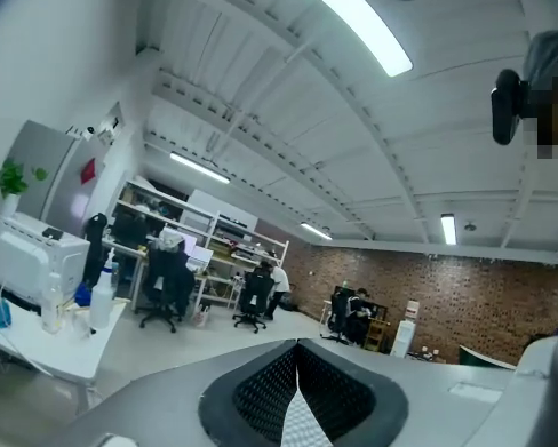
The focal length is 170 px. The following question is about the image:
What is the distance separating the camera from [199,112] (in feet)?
6.916

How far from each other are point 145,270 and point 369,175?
11.459 ft

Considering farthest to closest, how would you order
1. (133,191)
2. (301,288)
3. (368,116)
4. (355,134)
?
(301,288) → (133,191) → (355,134) → (368,116)

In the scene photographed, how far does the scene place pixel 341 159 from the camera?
2354 millimetres

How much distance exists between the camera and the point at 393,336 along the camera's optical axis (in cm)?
288.9

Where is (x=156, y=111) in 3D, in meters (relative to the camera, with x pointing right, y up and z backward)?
(-2.023, 1.910, -2.361)

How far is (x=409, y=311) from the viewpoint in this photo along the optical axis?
107.07 inches

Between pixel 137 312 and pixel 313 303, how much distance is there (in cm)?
464.4

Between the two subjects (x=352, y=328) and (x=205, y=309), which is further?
(x=352, y=328)

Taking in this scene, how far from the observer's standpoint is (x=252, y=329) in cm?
265.7

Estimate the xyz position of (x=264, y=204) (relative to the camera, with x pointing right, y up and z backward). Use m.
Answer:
(-0.362, 0.498, -4.417)

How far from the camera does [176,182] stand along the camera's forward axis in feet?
14.472

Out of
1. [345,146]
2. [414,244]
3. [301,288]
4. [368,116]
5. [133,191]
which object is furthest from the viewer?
[301,288]

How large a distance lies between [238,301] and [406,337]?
3.638 metres

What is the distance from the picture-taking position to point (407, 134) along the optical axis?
153.2 centimetres

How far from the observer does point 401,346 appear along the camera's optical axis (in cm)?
242.1

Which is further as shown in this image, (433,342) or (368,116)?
(433,342)

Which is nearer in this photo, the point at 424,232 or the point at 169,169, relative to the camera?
the point at 424,232

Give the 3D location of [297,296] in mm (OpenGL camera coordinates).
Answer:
(647, -2540, -5626)

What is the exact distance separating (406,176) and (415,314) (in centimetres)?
275.1

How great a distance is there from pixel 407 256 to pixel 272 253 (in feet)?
11.294

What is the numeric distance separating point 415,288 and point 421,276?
31.7cm

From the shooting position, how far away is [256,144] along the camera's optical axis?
256.0cm
